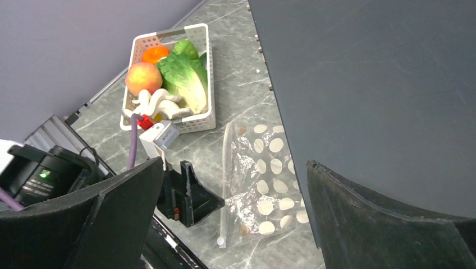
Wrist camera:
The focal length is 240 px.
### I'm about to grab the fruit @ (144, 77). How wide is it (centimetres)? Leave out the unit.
7.8

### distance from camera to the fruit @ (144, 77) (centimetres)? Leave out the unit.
52.9

